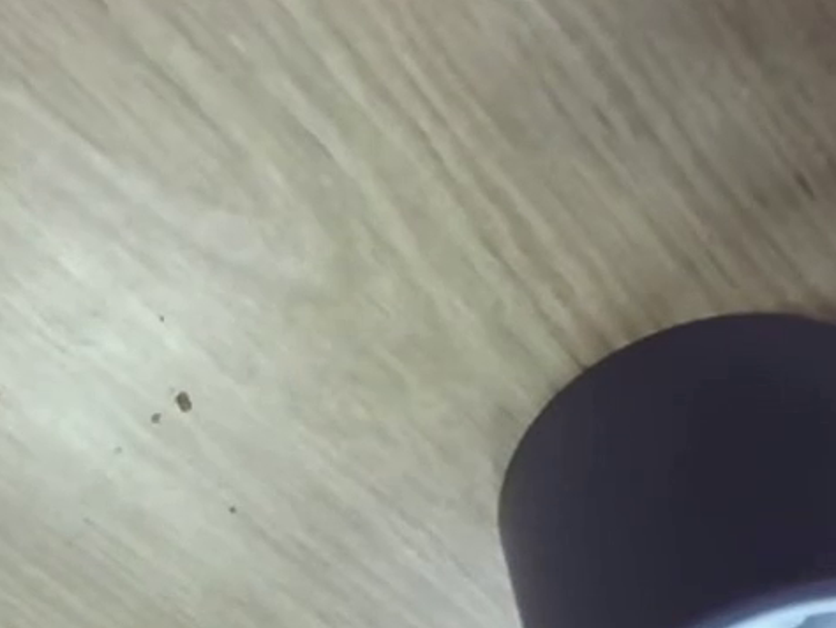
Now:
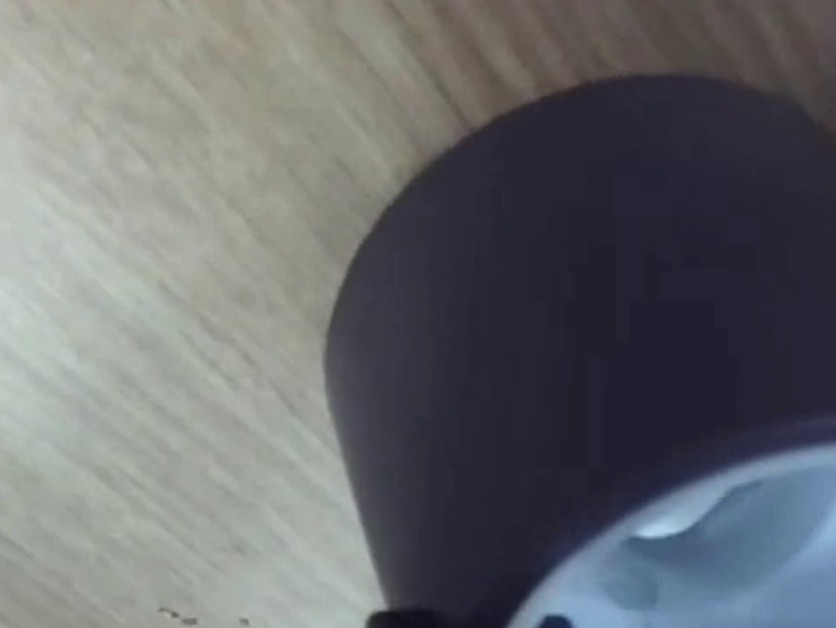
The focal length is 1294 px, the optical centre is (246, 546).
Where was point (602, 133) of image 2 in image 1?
[688, 404]
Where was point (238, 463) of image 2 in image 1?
[424, 610]
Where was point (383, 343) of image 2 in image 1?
[531, 543]
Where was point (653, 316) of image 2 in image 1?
[710, 550]
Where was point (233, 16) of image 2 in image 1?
[430, 319]
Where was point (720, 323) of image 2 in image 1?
[753, 558]
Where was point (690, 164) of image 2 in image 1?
[748, 433]
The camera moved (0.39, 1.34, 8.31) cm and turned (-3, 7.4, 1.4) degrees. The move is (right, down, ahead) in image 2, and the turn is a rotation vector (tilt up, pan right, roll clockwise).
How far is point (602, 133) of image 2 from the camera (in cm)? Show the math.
Match in image 1: (688, 404)
Lens distortion: small
Without the rotation = (688, 404) rotated by (3, -7.4, -1.4) degrees = (506, 333)
Parallax in y = 333 - 133 = 200 px
Pixels from centre = 333 - 546 = -213 px
Depth = (focal length · move down - pixels from centre · move ahead) / parallax = (1294 · 1.34 - (-213) · 8.31) / 200 = (1733.96 - (-1770.03)) / 200 = 3503.99 / 200 = 17.5 cm
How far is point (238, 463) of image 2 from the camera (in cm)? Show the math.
Match in image 1: (424, 610)
Lens distortion: small
Without the rotation = (424, 610) rotated by (3, -7.4, -1.4) degrees = (256, 540)
Parallax in y = 540 - 463 = 77 px
Pixels from centre = 540 - 546 = -6 px
Depth = (focal length · move down - pixels from centre · move ahead) / parallax = (1294 · 1.34 - (-6) · 8.31) / 77 = (1733.96 - (-49.86)) / 77 = 1783.82 / 77 = 23.2 cm
